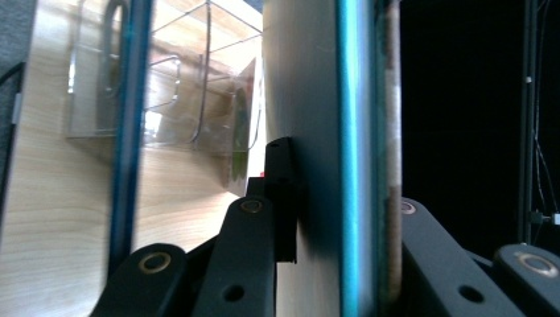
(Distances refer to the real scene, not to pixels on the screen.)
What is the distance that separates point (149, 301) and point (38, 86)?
328 mm

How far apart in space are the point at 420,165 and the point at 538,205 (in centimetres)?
46.1

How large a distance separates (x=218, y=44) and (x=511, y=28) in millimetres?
1326

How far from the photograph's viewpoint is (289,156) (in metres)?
0.10

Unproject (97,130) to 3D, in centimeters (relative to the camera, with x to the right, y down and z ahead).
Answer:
(-20.5, -3.2, 31.9)

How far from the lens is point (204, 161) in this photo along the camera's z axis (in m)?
0.44

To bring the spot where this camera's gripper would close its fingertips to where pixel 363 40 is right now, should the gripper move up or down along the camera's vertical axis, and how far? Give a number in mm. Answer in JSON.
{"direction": "up", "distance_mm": 24}

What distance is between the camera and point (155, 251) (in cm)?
6.4

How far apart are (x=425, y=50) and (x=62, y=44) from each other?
1497mm

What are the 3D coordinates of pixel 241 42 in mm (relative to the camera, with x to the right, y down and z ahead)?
(-51, -151, 375)

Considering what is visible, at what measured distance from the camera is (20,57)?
0.75 meters

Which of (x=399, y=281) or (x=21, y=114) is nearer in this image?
(x=399, y=281)

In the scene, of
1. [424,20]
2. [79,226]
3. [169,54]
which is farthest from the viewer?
[424,20]

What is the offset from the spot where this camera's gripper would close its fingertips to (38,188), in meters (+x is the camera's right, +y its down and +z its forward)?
(-0.250, 0.028, 0.171)

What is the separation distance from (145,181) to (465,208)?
137.6cm

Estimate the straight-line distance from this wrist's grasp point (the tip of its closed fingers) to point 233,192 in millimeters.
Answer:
363

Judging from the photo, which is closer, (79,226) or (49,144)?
(49,144)

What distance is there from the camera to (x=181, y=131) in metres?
0.41

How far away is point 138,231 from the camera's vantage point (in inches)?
14.25

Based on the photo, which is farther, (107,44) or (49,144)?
(107,44)

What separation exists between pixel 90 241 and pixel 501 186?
1453 mm

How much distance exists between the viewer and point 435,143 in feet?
4.46

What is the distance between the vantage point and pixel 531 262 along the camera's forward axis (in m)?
0.06

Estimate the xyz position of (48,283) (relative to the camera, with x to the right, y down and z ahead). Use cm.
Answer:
(-23.8, 12.8, 29.2)

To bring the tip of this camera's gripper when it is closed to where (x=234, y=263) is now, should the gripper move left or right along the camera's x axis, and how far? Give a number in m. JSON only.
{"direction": "left", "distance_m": 0.019}

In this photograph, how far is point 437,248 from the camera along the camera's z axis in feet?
0.20

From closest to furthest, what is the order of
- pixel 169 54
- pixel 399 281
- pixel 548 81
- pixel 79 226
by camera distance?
pixel 399 281 < pixel 79 226 < pixel 169 54 < pixel 548 81
